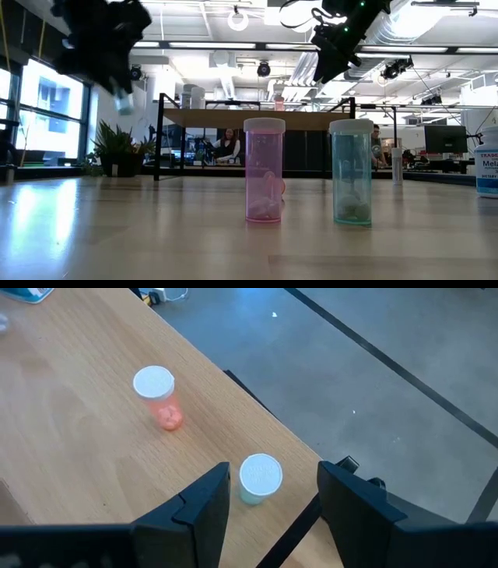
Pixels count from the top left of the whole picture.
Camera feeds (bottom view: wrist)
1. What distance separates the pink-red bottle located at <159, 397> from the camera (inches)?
Roughly 6.6 inches.
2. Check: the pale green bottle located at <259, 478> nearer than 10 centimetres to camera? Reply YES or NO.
NO.
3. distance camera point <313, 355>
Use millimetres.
Roughly 1579 millimetres.
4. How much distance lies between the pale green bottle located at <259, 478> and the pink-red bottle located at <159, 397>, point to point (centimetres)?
Roughly 8.6 centimetres.
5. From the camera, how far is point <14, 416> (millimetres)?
Roughly 214 millimetres.
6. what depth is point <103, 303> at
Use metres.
Roughly 0.281 metres.
